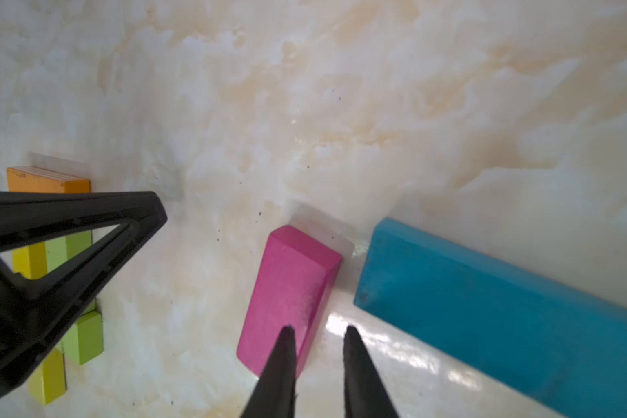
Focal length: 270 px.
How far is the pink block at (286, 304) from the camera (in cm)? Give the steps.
Real span ≈ 2.9 cm
Edges: (253, 293), (321, 317)
Span in the image = sqrt((321 - 253)^2 + (317 - 293)^2) = 72 px
Depth = focal length * real span / span in the image = 270 * 2.9 / 72 = 10.9 cm
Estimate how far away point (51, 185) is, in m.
0.181
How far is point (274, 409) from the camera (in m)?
0.063
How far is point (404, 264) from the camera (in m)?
0.088
